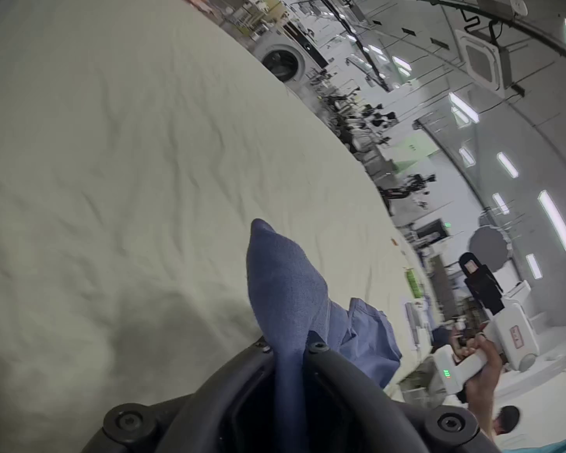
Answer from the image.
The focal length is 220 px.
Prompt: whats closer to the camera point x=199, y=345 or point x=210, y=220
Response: It's point x=199, y=345.

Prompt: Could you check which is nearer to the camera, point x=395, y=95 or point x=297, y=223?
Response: Going with point x=297, y=223.

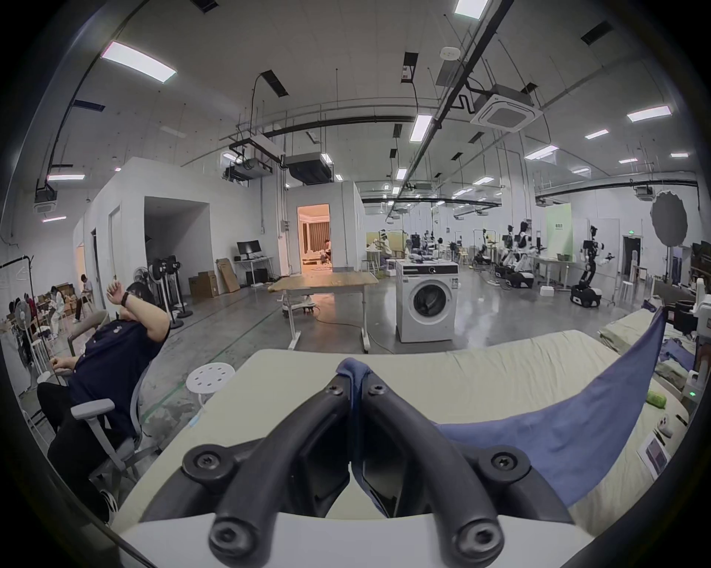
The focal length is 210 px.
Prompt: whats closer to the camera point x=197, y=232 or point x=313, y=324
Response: It's point x=313, y=324.

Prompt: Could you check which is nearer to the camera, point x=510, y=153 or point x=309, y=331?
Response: Going with point x=309, y=331.

